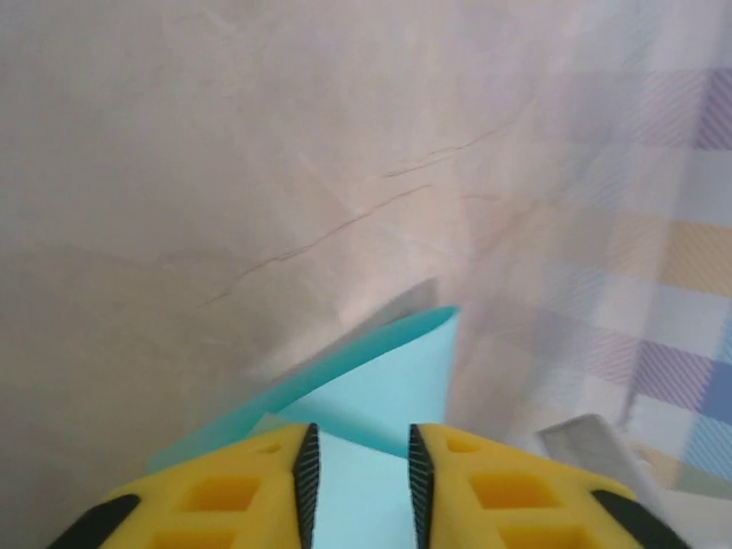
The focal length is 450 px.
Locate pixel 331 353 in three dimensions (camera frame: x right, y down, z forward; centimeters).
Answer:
(-0.7, 1.9, 11.1)

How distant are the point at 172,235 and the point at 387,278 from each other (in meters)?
0.061

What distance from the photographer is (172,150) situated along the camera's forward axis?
0.070 m

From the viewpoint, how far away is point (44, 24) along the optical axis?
55 mm

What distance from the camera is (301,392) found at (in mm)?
104

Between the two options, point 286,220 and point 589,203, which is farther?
point 589,203

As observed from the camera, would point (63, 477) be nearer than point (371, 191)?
Yes

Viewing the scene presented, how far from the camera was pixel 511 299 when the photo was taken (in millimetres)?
192

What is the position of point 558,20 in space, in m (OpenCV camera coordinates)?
(0.071, -0.092, 0.159)

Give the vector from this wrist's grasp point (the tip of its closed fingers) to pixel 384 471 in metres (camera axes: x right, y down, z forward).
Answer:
(0.007, 0.025, 0.045)

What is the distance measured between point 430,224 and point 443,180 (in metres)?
0.013

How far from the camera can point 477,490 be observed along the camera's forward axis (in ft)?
0.221

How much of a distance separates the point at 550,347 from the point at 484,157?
15.3 cm

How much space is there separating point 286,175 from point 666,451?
79.3 cm

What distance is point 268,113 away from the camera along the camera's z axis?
81 mm

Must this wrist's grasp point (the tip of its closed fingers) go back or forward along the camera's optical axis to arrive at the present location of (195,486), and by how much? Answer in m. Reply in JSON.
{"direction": "back", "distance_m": 0.026}

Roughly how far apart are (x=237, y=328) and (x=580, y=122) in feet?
0.611

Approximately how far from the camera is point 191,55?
0.224ft

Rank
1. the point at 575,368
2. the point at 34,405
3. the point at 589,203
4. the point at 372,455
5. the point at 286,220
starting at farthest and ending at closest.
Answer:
the point at 575,368 > the point at 589,203 > the point at 372,455 > the point at 286,220 > the point at 34,405

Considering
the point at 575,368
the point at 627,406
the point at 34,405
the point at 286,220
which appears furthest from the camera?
the point at 627,406

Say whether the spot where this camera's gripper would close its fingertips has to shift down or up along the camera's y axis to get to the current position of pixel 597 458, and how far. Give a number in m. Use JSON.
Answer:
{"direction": "down", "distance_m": 0.027}

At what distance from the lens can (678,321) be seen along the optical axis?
0.600 meters

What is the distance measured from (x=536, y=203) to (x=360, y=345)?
112 mm

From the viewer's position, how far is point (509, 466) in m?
0.069

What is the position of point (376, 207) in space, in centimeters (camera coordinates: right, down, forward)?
(0.4, -1.7, 11.0)

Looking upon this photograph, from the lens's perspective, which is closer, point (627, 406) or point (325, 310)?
point (325, 310)

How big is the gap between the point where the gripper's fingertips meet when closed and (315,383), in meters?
0.020
